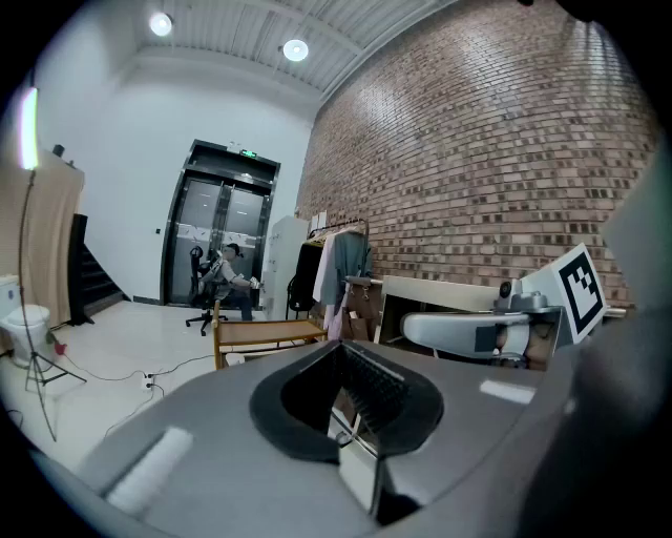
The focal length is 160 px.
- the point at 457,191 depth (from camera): 0.84 metres.
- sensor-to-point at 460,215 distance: 0.83 metres.
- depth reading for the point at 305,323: 1.14 metres.
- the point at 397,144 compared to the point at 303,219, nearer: The point at 397,144.
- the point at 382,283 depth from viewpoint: 0.67 metres.
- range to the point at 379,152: 1.43 metres.
